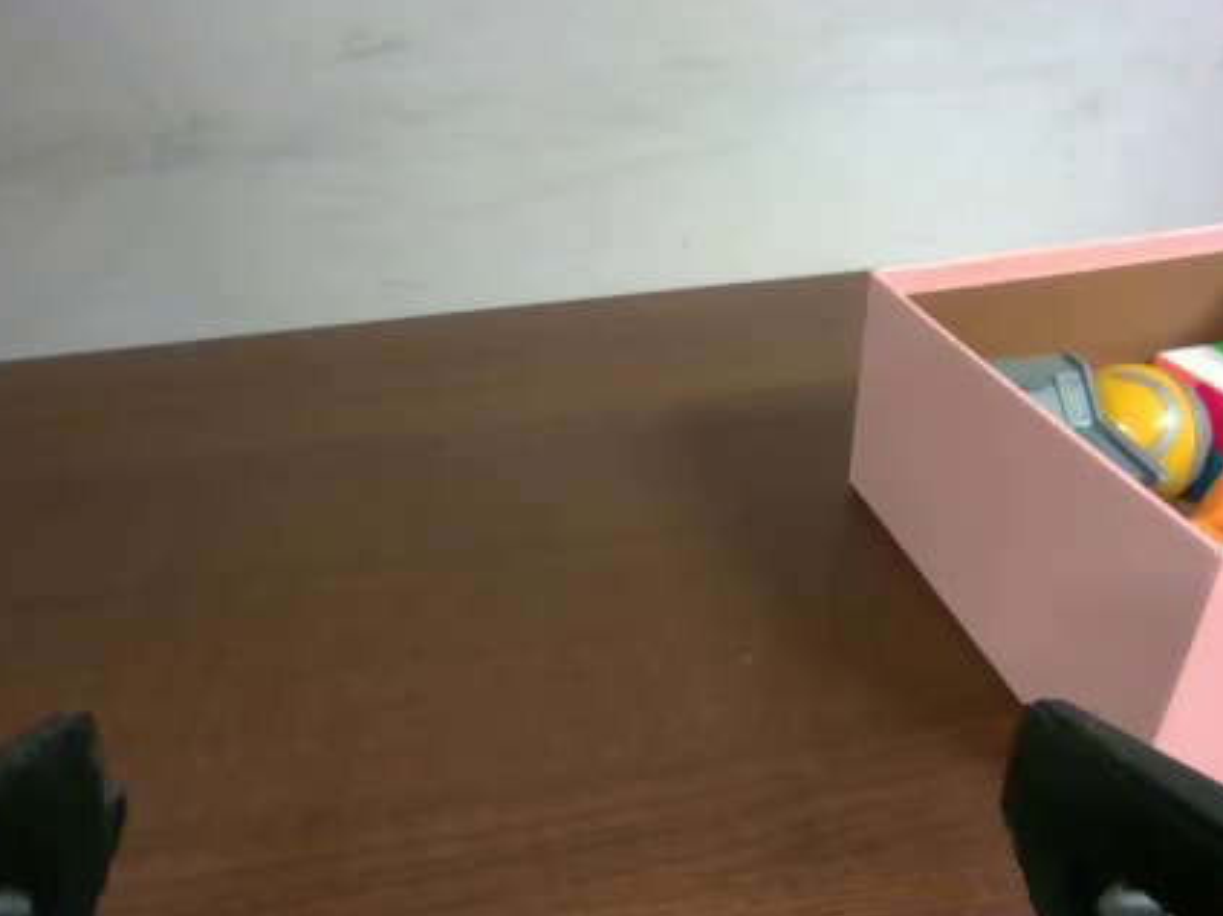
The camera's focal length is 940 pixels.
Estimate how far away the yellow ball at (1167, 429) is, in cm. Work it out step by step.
Real size: about 5.0 cm
Opposite edges: (1121, 365), (1199, 473)
Apparent size = sqrt((1199 - 1121)^2 + (473 - 365)^2) = 133 px
Depth = focal length * real size / apparent size = 940 * 5.0 / 133 = 35.3 cm
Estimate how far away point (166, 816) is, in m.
0.297
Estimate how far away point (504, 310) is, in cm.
63.3
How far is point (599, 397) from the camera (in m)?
0.518
